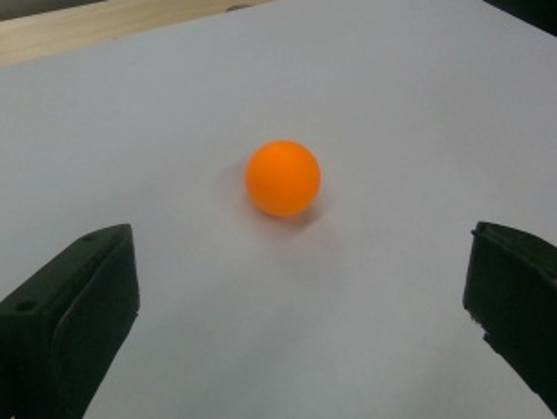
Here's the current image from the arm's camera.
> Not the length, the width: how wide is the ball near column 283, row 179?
39 millimetres
